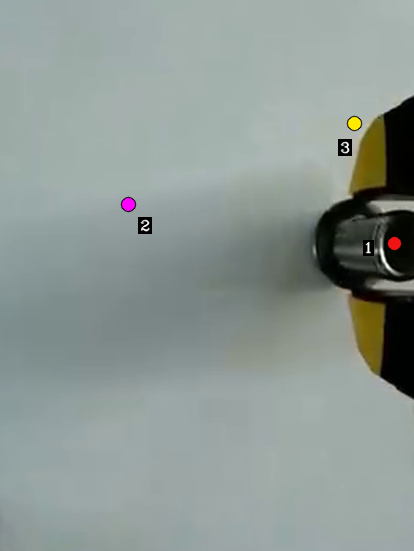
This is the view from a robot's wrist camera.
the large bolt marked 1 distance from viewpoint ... 8 cm
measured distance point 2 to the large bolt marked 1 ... 12 cm
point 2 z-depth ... 15 cm
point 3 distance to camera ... 14 cm
